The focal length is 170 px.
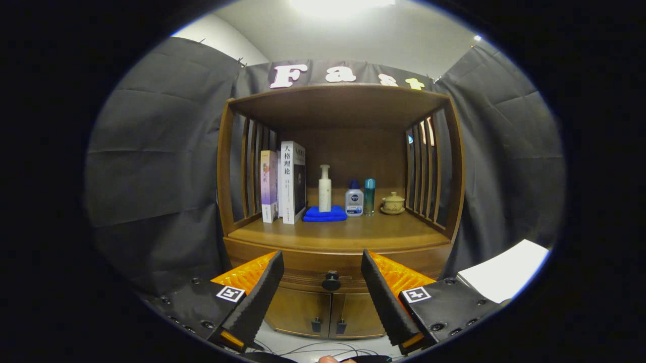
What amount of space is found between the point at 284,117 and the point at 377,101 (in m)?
0.288

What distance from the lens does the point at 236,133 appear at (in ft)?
2.716

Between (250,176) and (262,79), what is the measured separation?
3.542ft

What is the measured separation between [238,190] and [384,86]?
0.858m

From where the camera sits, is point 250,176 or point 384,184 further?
point 384,184

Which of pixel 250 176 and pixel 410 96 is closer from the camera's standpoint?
pixel 410 96

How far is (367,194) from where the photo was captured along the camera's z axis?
1.907ft

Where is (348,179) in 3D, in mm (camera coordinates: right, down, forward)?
(90, -43, 679)

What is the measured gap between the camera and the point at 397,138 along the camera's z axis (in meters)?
0.647

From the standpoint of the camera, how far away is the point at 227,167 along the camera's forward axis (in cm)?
35.8

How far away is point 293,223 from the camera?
48.4 centimetres

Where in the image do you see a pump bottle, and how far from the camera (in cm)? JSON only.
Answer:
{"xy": [325, 187], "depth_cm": 59.6}

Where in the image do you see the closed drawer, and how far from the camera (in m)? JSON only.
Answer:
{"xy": [323, 269], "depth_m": 0.312}

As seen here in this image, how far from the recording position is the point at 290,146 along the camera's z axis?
46.1 cm

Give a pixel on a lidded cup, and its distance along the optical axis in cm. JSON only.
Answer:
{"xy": [393, 203], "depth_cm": 57.0}

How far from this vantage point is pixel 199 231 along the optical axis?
67.6cm

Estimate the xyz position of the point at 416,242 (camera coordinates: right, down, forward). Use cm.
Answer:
(20.2, 14.0, 31.6)

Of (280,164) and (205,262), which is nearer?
(280,164)

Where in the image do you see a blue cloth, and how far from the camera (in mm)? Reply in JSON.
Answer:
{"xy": [324, 214], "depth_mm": 528}

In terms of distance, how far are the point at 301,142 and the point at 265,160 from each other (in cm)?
26.2

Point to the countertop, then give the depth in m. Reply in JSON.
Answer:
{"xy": [347, 233], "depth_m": 0.401}

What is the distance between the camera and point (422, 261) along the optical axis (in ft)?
0.947
